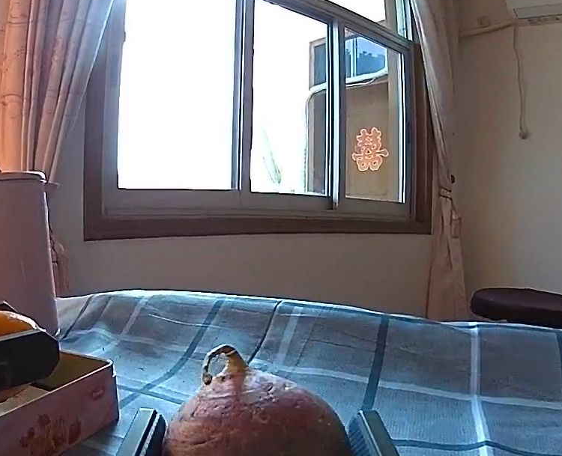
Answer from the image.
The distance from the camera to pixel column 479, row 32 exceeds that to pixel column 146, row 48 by three feet.
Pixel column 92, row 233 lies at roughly four feet from the camera.
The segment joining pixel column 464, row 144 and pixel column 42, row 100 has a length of eight feet.
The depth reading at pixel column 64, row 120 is four feet.
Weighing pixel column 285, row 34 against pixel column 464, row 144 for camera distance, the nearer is pixel column 285, row 34.
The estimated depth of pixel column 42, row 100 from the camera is four feet.
